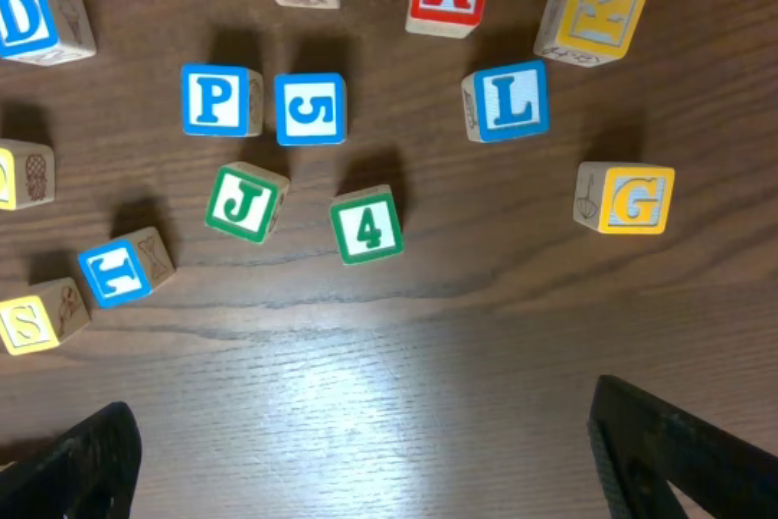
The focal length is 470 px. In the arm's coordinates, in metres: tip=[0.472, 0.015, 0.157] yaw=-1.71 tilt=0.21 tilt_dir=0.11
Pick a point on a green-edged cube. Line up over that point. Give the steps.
Green-edged cube: at (248, 193)
Going straight down, the gripper lands at: (364, 268)
Gap right in the image: about -0.054 m
Gap up in the image: about 0.036 m
Image right, in the arm's axes = (cos(yaw), sin(yaw)) = (cos(-1.71), sin(-1.71)) = (-0.139, -0.990)
Image up, in the arm's axes = (-sin(yaw), cos(yaw)) = (0.990, -0.139)
Move = gap right * image right + gap up * image up = -0.054 * (-0.139, -0.990) + 0.036 * (0.990, -0.139) = (0.043, 0.048) m
Goal = tip + move = (0.472, 0.015) + (0.043, 0.048) = (0.515, 0.063) m
Distance to move = sqrt(0.043^2 + 0.048^2) = 0.064 m
Lined up already (within 0.02 m)? 0.064 >= 0.02, so no
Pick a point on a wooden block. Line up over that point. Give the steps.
Wooden block: at (623, 195)
Going straight down, the gripper lands at: (364, 268)
Gap right in the image: about 0.116 m
Gap up in the image: about 0.037 m
Image right, in the arm's axes = (cos(yaw), sin(yaw)) = (cos(-1.71), sin(-1.71)) = (-0.139, -0.990)
Image up, in the arm's axes = (-sin(yaw), cos(yaw)) = (0.990, -0.139)
Move = gap right * image right + gap up * image up = 0.116 * (-0.139, -0.990) + 0.037 * (0.990, -0.139) = (0.021, -0.120) m
Goal = tip + move = (0.472, 0.015) + (0.021, -0.120) = (0.493, -0.105) m
Distance to move = sqrt(0.021^2 + (-0.120)^2) = 0.122 m
Lined up already (within 0.02 m)? 0.122 >= 0.02, so no
